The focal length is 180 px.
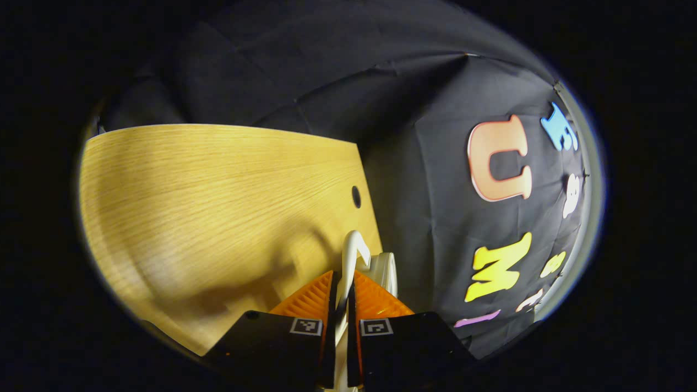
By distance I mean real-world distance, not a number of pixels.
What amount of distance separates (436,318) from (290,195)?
159 mm

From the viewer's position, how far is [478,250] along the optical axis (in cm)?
43.8

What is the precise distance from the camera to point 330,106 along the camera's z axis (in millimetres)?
431

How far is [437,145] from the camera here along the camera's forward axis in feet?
1.338

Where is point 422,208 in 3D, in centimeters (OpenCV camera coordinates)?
(21.1, 4.2, 46.5)

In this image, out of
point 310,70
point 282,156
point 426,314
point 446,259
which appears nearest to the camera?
point 426,314

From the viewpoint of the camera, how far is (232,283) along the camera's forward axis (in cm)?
7.7

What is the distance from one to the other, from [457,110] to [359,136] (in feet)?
0.992

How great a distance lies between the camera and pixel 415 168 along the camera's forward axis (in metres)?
0.441

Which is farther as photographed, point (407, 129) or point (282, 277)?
point (407, 129)

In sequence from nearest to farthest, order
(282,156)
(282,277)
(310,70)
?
(282,277) < (282,156) < (310,70)

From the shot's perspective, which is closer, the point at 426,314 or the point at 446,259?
the point at 426,314

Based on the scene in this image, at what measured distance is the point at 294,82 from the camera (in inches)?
13.96

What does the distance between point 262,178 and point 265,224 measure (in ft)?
0.137

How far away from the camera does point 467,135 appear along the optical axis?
375 millimetres

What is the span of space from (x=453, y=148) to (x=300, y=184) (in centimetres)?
42.4

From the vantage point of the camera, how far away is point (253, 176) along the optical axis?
11.7cm

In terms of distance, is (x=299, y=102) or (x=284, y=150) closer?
(x=284, y=150)

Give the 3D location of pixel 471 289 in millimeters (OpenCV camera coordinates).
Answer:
(493, 425, 469)

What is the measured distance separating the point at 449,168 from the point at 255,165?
0.462 metres

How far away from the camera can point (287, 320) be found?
5.9 centimetres

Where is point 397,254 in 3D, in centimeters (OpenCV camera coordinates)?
(15.8, 21.3, 52.0)

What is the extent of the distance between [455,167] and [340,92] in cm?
39.6
